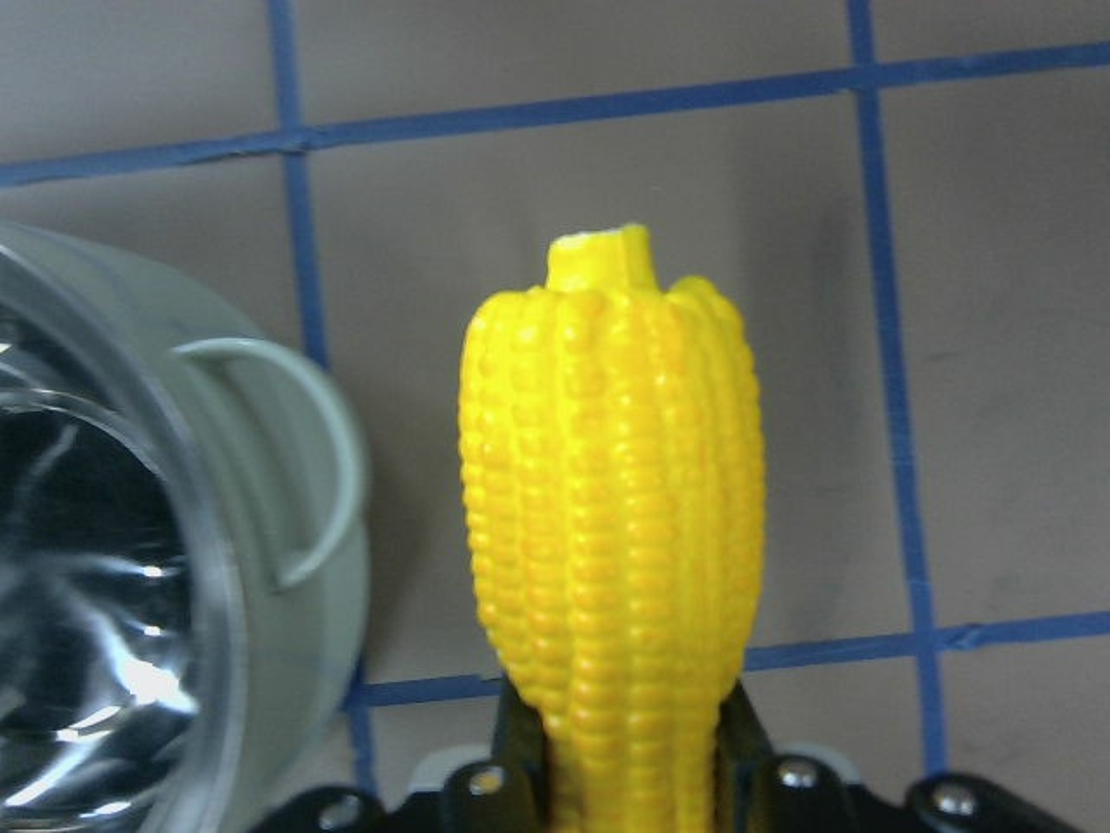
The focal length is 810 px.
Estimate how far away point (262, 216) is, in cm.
33.9
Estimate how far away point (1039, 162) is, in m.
0.332
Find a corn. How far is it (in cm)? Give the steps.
Position in the image: (611, 441)
Edge pixels: (469, 529), (762, 529)
Apparent size = 762 - 469 = 293 px
Real size ~ 5.0 cm
Depth = focal length * real size / apparent size = 810 * 5.0 / 293 = 13.8 cm
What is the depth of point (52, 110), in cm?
33.9
